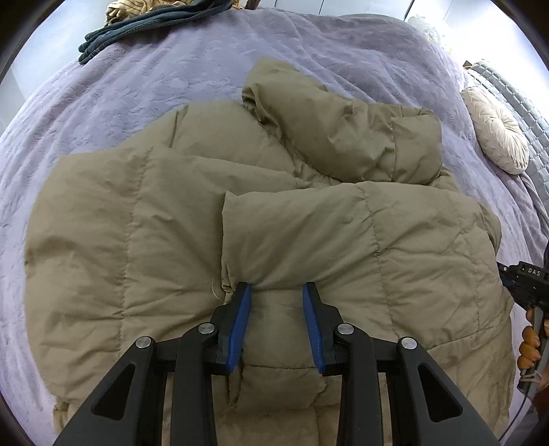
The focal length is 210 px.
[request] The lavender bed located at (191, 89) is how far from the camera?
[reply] Roughly 20.6 cm from the viewpoint.
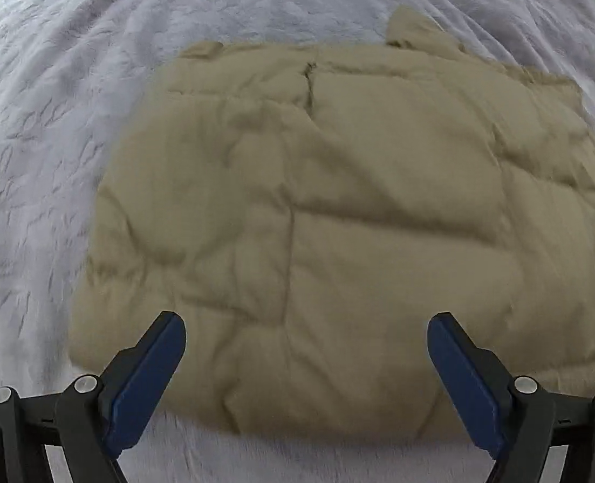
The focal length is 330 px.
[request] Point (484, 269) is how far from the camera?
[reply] Roughly 14.6 cm from the viewpoint.
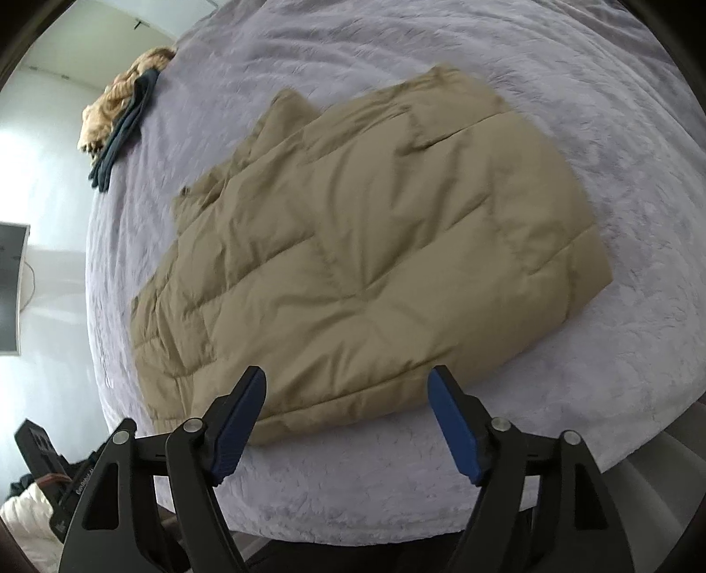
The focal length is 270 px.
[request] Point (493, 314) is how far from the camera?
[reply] Roughly 14.2 cm from the viewpoint.
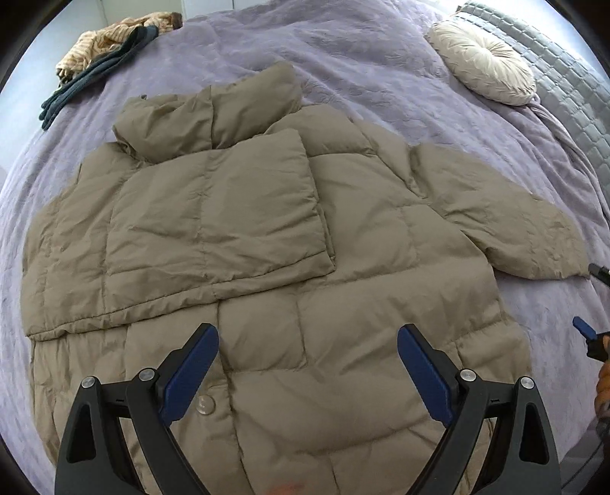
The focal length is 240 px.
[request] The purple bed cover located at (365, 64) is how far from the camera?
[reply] Roughly 36.7 cm from the viewpoint.
